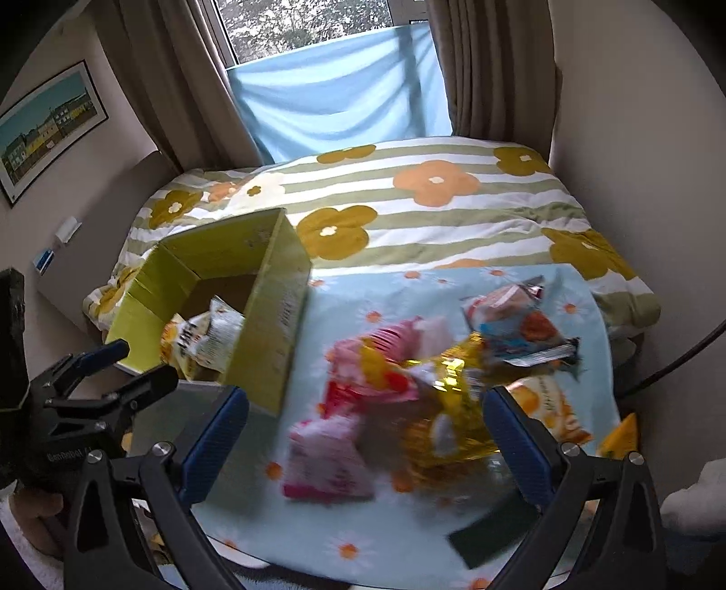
<question>How far does the surface at (x=140, y=182) sit from the surface at (x=343, y=392)? Roughly is fine. Tell me briefly.</question>
<answer>Best guess: 162cm.</answer>
<question>Where in the image do you see a gold packet, and how far from the camera (in centimeters)?</question>
<answer>(x=448, y=408), 22cm</answer>
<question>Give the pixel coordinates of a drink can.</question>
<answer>I can't tell, because I don't see any drink can.</answer>
<question>Please compute the straight-line distance between the dark flat card seen at (x=494, y=530) and the surface at (x=165, y=185). Roughly is fine. Tell me briefly.</question>
<answer>Best guess: 179cm.</answer>
